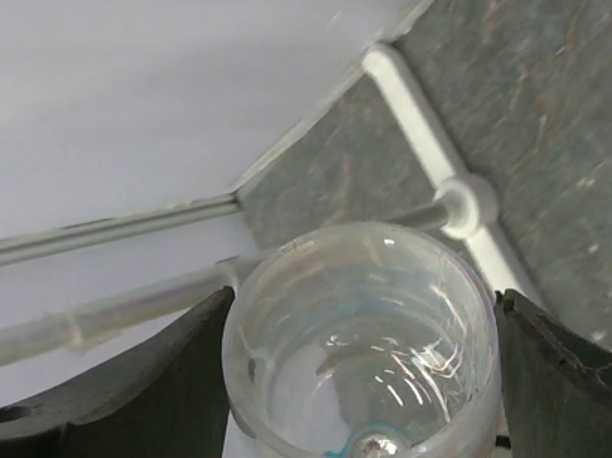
So which is further, the point at (547, 451) or the point at (237, 46)?
the point at (237, 46)

Tell me the distance between the point at (63, 158) and the point at (177, 18).
26.4cm

Answer this for the image: the point at (63, 158) closer to the camera than the point at (319, 43)? (yes/no)
no

